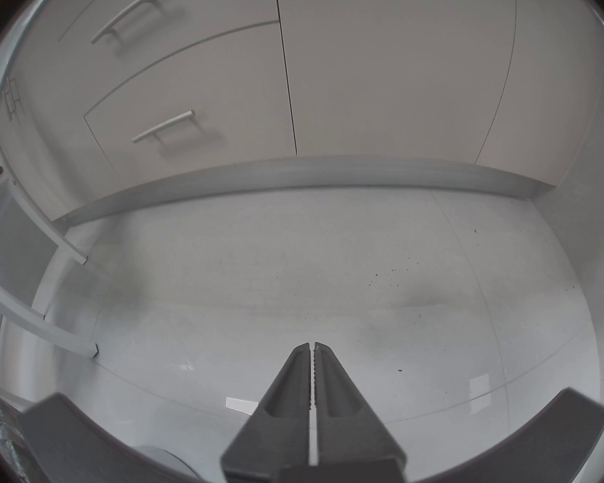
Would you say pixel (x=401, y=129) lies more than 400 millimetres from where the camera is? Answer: Nope
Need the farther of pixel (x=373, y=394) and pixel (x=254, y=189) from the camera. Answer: Pixel (x=254, y=189)
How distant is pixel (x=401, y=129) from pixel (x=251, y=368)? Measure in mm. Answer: 433 millimetres
